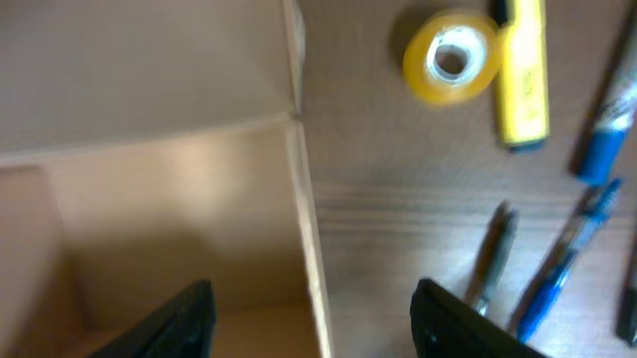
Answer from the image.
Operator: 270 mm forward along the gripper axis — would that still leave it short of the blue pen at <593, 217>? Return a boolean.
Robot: False
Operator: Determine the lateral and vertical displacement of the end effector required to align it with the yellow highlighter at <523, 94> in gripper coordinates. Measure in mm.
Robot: 132 mm right and 30 mm up
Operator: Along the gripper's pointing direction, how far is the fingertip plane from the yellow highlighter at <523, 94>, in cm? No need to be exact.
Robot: Roughly 14 cm
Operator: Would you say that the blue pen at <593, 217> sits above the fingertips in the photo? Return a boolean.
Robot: True
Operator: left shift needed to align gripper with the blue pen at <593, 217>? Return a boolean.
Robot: False
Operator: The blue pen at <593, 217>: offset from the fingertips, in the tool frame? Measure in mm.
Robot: 200 mm right, 55 mm down and 128 mm forward
